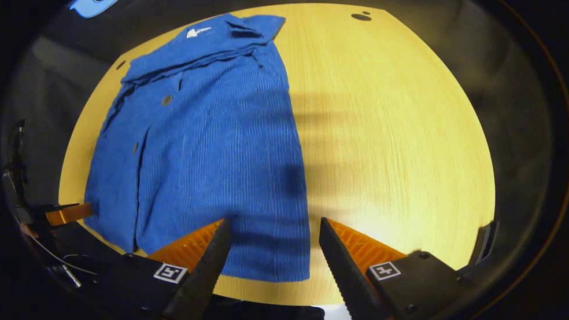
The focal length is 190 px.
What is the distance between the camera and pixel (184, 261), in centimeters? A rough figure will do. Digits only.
8
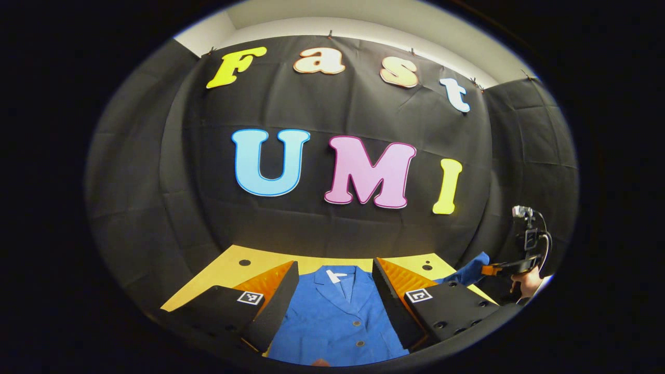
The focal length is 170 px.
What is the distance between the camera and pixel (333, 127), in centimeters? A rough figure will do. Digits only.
61
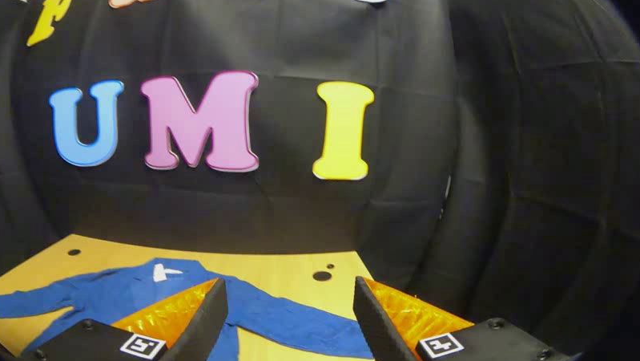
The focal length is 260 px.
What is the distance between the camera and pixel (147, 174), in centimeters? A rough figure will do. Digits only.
64
